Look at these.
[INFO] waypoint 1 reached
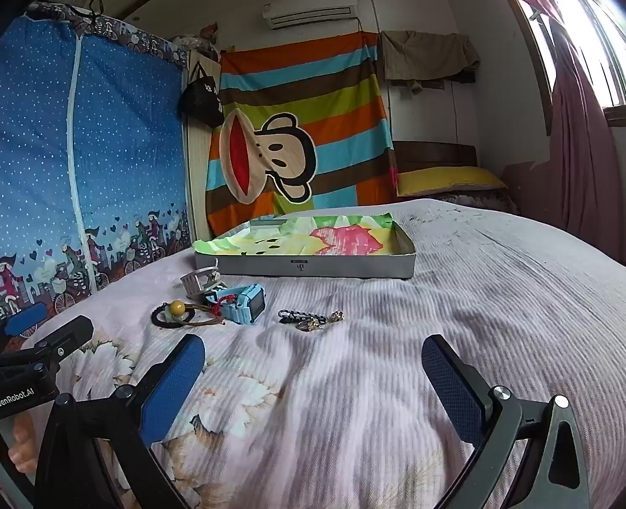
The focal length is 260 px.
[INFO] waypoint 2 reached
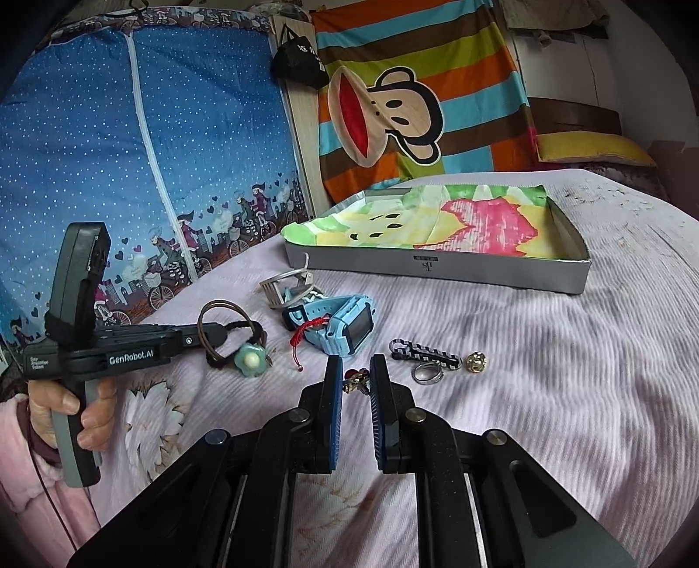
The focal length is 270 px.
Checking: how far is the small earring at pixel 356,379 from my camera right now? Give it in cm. About 13.4 centimeters
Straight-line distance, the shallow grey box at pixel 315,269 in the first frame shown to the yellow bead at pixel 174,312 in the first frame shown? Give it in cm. About 19.7 centimeters
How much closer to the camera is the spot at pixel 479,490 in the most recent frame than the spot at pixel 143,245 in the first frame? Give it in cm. 91.0 centimeters
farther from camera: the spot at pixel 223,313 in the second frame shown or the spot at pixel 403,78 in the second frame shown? The spot at pixel 403,78 in the second frame shown
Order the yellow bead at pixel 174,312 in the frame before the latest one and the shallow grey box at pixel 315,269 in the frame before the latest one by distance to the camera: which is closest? The yellow bead
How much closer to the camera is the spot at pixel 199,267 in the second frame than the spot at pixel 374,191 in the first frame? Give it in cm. 70.5 centimeters
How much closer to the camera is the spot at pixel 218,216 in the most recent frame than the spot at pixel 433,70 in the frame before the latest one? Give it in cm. 51.5 centimeters
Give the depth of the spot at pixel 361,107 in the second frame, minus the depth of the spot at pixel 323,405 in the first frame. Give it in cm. 111.5 centimeters
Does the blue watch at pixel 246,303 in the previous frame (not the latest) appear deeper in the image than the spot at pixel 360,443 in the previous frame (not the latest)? Yes
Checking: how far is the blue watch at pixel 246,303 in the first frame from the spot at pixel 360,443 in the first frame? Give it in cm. About 19.5 centimeters
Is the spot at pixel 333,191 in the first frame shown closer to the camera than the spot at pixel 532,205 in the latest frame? No
